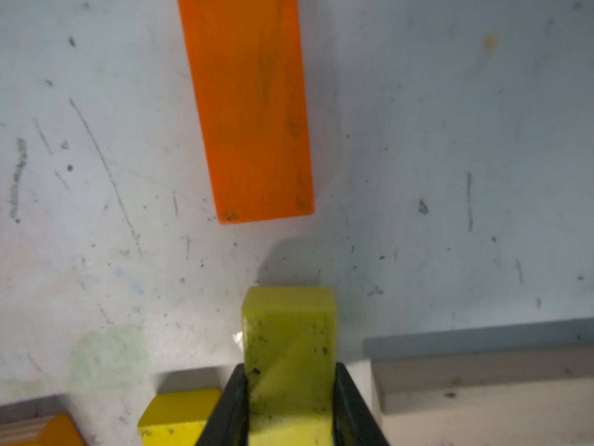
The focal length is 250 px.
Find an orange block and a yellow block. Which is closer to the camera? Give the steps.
Orange block: at (252, 115), depth ~ 6.5 cm
Yellow block: at (175, 417), depth ~ 9.6 cm
Depths: 6.5 < 9.6
Closer to the camera: orange block
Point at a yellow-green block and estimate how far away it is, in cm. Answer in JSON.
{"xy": [289, 328], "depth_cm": 7.3}
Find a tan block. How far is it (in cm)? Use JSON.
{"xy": [503, 385], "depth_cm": 8.5}
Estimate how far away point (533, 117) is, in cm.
7.5
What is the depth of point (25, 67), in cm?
7.8
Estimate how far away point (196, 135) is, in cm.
8.0
